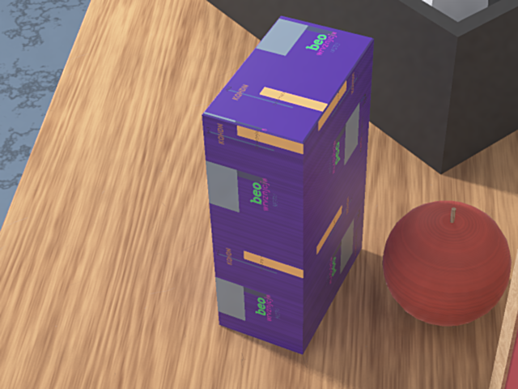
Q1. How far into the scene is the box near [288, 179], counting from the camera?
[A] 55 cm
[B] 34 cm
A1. A

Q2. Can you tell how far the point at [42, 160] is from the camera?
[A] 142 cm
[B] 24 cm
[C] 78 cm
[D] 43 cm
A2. C

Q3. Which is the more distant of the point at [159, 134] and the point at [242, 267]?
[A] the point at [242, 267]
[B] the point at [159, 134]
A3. B

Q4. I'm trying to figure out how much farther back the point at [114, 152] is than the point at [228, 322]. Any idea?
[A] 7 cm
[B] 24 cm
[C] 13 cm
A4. C

